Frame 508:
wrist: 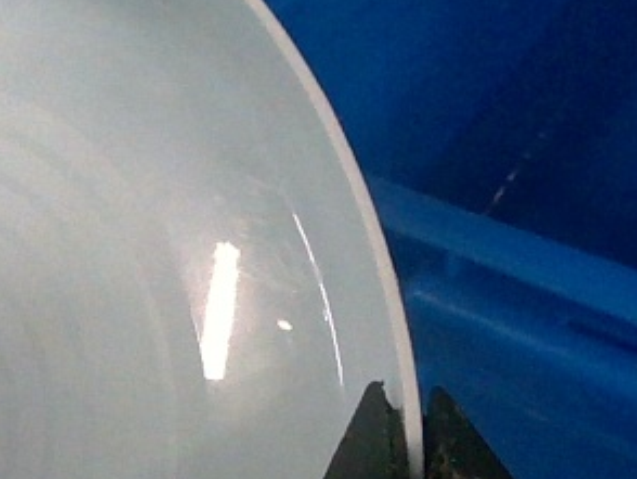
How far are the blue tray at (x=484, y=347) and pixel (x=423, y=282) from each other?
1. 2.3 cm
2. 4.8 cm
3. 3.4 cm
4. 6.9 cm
1
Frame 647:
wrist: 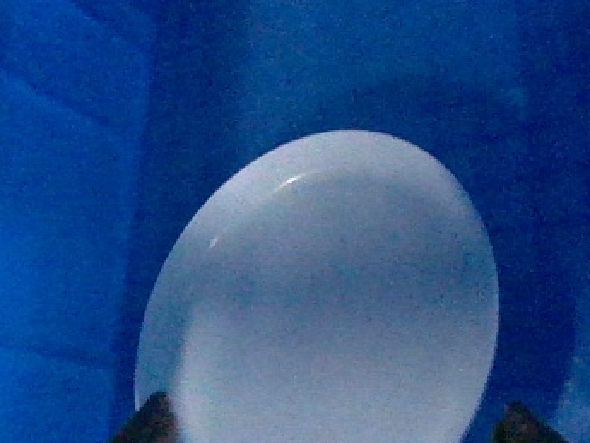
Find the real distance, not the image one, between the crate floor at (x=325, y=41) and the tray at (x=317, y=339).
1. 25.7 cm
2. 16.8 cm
2
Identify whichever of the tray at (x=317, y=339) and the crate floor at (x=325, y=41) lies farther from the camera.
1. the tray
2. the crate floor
2
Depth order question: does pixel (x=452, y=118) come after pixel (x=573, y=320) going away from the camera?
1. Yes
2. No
1
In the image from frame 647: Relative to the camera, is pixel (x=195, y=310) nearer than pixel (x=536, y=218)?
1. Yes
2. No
2
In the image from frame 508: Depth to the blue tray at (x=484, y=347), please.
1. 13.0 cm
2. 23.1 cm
2
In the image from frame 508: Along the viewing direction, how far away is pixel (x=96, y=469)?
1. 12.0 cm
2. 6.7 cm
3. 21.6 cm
1
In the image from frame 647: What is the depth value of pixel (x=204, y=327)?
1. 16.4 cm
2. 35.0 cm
2
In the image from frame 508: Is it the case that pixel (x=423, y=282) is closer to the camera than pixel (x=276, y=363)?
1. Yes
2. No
2
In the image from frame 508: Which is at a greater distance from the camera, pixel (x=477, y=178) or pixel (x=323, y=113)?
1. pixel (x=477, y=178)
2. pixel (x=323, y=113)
1
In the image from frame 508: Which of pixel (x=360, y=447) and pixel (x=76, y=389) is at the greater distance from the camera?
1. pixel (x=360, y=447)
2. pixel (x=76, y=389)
2
